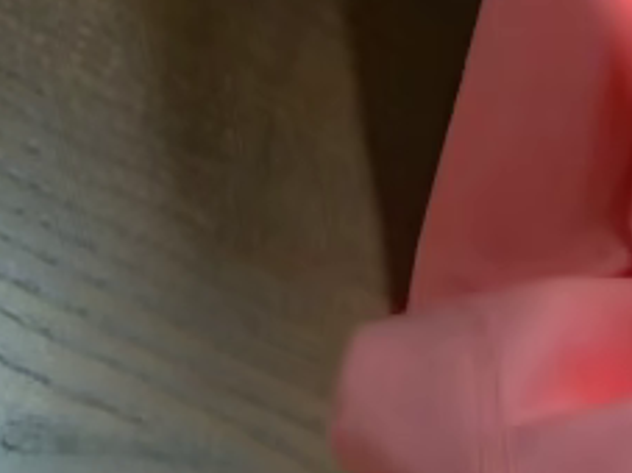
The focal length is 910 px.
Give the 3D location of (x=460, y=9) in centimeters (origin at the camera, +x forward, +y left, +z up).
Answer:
(21.7, -3.6, 5.5)

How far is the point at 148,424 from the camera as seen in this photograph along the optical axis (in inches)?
8.64

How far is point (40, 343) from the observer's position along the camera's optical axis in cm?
21.1

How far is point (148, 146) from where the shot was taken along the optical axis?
0.208 meters

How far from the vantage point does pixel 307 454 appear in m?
0.229

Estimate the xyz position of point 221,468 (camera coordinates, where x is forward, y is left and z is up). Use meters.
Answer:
(0.225, 0.022, -0.056)

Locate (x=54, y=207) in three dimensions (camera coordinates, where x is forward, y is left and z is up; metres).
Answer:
(0.207, 0.057, 0.007)

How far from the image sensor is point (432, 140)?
0.221 meters

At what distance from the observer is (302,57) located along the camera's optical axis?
21.1 centimetres

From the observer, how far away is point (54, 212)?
0.678 ft

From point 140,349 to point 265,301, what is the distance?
3.1 centimetres

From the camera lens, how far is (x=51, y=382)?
0.213 meters

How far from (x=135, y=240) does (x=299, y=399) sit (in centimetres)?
5.6

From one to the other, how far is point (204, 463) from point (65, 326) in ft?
0.154

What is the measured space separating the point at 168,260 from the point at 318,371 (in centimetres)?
4.6

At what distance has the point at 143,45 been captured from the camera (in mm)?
204
